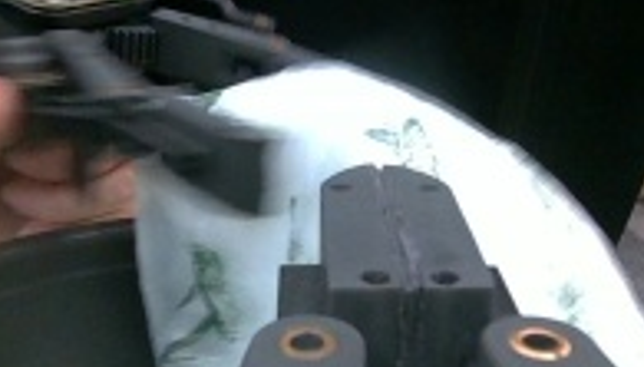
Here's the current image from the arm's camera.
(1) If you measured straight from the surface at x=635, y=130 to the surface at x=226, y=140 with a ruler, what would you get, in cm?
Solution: around 149.5 cm
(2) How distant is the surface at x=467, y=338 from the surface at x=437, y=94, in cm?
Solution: around 177.6 cm
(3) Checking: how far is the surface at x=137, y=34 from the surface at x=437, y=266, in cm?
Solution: around 18.6 cm
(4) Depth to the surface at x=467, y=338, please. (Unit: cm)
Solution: around 8.4 cm
